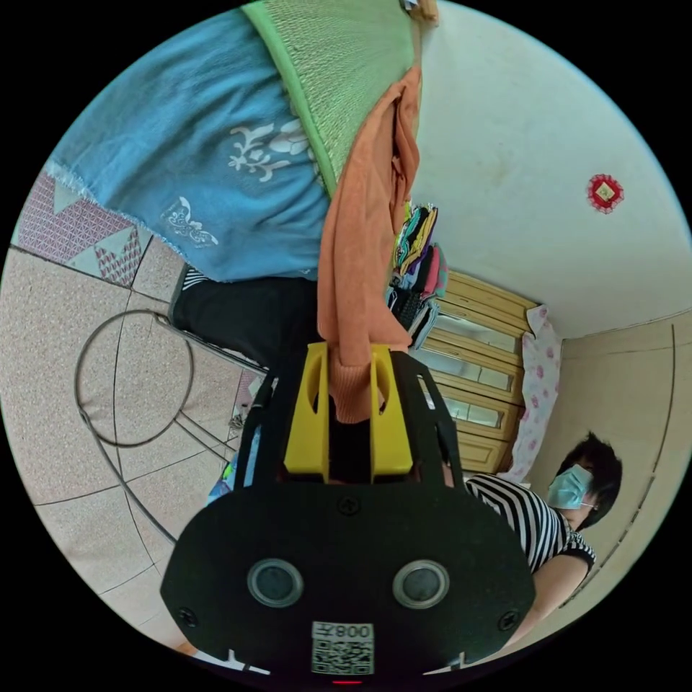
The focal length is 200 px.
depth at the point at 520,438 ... 188.8 cm
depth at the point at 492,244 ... 161.3 cm
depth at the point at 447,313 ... 224.7 cm
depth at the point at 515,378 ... 215.6 cm
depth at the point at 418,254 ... 134.3 cm
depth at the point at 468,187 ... 109.2 cm
